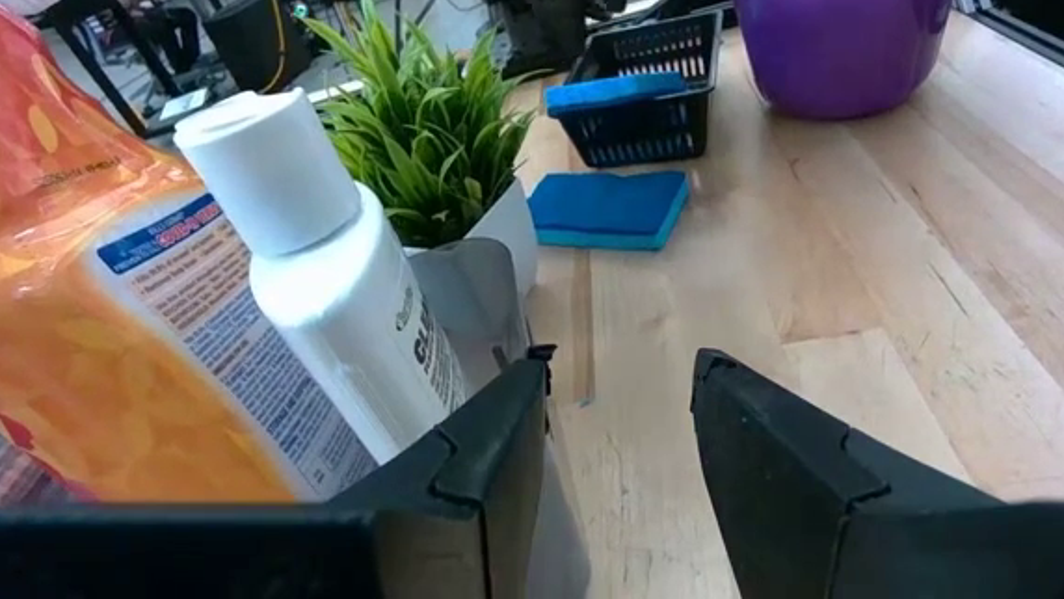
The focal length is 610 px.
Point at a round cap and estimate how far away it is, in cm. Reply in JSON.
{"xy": [253, 144], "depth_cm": 11.4}
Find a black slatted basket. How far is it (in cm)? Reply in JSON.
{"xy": [650, 131], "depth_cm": 40.2}
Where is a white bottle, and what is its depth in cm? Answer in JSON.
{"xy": [335, 292], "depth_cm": 11.9}
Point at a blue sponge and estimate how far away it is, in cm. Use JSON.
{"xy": [612, 211], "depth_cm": 36.9}
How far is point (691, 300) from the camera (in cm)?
31.0
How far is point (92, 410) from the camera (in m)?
0.146
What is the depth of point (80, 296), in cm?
14.0
